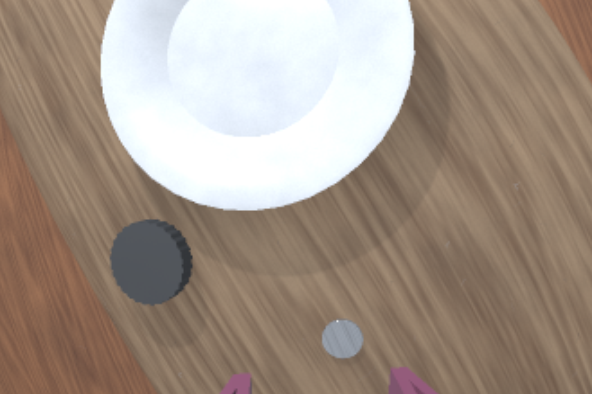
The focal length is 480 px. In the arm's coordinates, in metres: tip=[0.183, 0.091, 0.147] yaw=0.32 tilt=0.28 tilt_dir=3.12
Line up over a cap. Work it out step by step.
Cap: pixel (152, 261)
Going straight down, the gripper lands at: (364, 275)
Error right in the picture: about -0.110 m
Error up in the picture: about 0.006 m
Picture right, in the arm's axes = (cos(yaw), sin(yaw)) = (cos(0.32), sin(0.32)) = (0.949, 0.315)
Picture up, in the arm's axes = (-sin(yaw), cos(yaw)) = (-0.315, 0.949)
Move = error right * picture right + error up * picture up = -0.110 * (0.949, 0.315) + 0.006 * (-0.315, 0.949) = (-0.106, -0.029) m
Goal = tip + move = (0.183, 0.091) + (-0.106, -0.029) = (0.077, 0.062) m
Distance to move = sqrt((-0.106)^2 + (-0.029)^2) = 0.110 m
Lined up before the move (within 0.02 m)? 0.110 >= 0.02, so no
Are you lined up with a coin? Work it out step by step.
Coin: pixel (342, 339)
Going straight down, the gripper lands at: (364, 275)
Error right in the picture: about -0.010 m
Error up in the picture: about -0.034 m
Picture right, in the arm's axes = (cos(yaw), sin(yaw)) = (cos(0.32), sin(0.32)) = (0.949, 0.315)
Picture up, in the arm's axes = (-sin(yaw), cos(yaw)) = (-0.315, 0.949)
Move = error right * picture right + error up * picture up = -0.010 * (0.949, 0.315) + (-0.034) * (-0.315, 0.949) = (0.001, -0.035) m
Goal = tip + move = (0.183, 0.091) + (0.001, -0.035) = (0.184, 0.056) m
Distance to move = sqrt(0.001^2 + (-0.035)^2) = 0.035 m
Lined up (within 0.02 m)? 0.035 >= 0.02, so no
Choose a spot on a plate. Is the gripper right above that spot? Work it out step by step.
Plate: pixel (256, 54)
Going straight down, the gripper lands at: (364, 275)
Error right in the picture: about -0.051 m
Error up in the picture: about 0.110 m
Picture right, in the arm's axes = (cos(yaw), sin(yaw)) = (cos(0.32), sin(0.32)) = (0.949, 0.315)
Picture up, in the arm's axes = (-sin(yaw), cos(yaw)) = (-0.315, 0.949)
Move = error right * picture right + error up * picture up = -0.051 * (0.949, 0.315) + 0.110 * (-0.315, 0.949) = (-0.083, 0.088) m
Goal = tip + move = (0.183, 0.091) + (-0.083, 0.088) = (0.100, 0.179) m
Distance to move = sqrt((-0.083)^2 + 0.088^2) = 0.121 m
Lined up (within 0.02 m)? 0.121 >= 0.02, so no
